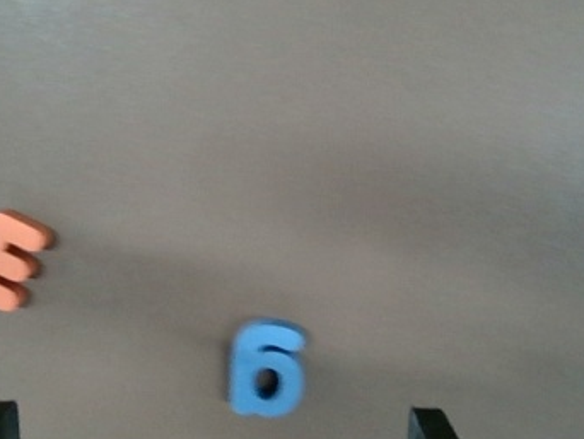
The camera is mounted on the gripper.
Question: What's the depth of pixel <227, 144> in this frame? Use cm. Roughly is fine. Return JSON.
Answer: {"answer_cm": 22}

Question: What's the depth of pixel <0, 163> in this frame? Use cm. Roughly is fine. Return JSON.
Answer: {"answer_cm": 22}

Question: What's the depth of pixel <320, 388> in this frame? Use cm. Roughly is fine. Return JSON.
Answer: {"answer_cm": 24}

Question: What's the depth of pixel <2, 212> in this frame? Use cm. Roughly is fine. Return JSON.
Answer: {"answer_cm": 22}

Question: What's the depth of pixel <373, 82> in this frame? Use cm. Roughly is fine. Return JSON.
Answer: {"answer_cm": 22}

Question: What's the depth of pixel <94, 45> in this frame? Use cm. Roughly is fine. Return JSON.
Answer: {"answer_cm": 21}

